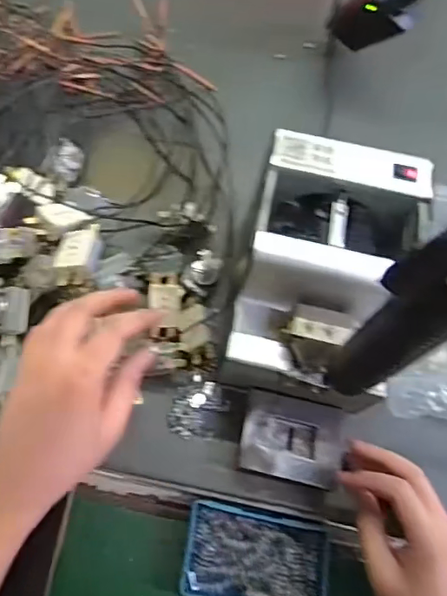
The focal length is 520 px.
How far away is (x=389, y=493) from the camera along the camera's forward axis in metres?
0.416

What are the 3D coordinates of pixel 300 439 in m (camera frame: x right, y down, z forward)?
(0.060, 0.116, 0.456)

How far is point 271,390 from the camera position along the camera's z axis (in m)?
0.445

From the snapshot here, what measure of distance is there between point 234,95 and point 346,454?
54.7 centimetres

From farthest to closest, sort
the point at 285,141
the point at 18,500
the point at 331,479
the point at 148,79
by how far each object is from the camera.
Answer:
the point at 148,79 → the point at 331,479 → the point at 285,141 → the point at 18,500

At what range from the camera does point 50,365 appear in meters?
0.328

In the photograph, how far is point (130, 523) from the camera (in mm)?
455

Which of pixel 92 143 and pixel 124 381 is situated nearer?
pixel 124 381

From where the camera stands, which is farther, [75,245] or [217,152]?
[217,152]

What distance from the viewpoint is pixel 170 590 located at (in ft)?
1.461

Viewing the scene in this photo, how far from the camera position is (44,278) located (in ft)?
1.367

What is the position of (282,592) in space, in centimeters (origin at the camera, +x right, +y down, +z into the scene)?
(4.2, 22.9, 43.6)

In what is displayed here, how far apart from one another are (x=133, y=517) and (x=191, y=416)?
9.8 cm

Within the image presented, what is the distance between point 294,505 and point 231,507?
54 mm

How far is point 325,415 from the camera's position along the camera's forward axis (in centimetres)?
45.5

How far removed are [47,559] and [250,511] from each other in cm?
17.2

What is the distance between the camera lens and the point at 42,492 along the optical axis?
1.056ft

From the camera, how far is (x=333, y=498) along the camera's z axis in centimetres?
46.3

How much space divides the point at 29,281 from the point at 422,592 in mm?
367

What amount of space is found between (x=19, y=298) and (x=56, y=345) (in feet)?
0.381

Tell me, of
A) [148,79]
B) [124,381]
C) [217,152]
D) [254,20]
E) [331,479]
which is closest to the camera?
[124,381]

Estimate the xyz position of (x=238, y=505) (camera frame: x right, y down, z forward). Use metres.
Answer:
(0.008, 0.173, 0.460)

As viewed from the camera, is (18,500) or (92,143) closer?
(18,500)
